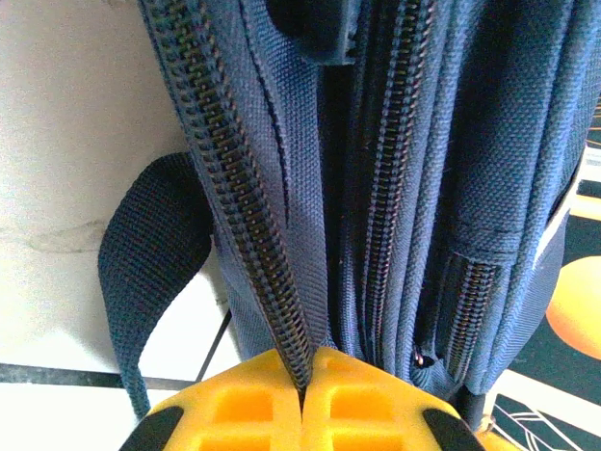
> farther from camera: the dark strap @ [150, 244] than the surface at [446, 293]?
Nope.
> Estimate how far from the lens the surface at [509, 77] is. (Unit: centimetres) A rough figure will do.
8 centimetres.
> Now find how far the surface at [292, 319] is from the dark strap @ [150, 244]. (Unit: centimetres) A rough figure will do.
4 centimetres.
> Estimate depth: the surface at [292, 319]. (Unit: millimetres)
68 millimetres.
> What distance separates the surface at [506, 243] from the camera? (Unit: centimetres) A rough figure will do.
9 centimetres.
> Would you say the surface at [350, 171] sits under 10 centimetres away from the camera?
Yep.
